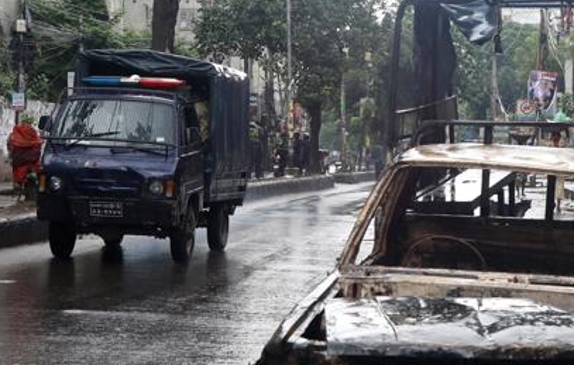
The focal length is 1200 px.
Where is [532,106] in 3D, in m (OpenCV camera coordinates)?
(11.11, -3.46, 53.79)

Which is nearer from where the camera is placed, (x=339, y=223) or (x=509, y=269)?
(x=509, y=269)

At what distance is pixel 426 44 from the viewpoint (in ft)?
35.3

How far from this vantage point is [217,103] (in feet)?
55.5

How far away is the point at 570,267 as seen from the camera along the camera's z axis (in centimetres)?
686

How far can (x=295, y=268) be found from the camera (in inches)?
583

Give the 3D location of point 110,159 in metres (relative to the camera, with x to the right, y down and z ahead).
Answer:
(-2.08, -0.27, 14.69)

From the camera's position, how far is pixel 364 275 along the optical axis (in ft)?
18.5

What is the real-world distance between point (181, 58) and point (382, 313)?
43.2 feet

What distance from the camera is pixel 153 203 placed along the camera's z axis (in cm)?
1447

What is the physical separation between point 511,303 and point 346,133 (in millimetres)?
71501

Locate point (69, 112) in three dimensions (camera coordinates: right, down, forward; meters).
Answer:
(-2.66, -0.87, 15.30)

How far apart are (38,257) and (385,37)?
44.1 meters

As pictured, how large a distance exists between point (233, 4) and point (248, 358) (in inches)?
1802

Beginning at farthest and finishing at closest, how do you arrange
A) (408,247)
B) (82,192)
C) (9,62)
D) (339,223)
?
(9,62), (339,223), (82,192), (408,247)

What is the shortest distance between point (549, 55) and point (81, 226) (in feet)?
188

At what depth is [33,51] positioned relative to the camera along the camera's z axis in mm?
40687

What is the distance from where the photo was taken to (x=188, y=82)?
17122 millimetres

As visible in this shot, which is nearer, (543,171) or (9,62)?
(543,171)

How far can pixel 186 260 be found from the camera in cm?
1520

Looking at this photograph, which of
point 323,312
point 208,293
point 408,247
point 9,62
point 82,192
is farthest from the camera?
point 9,62

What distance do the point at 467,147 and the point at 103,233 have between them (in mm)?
9312

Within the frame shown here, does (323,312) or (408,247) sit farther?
(408,247)
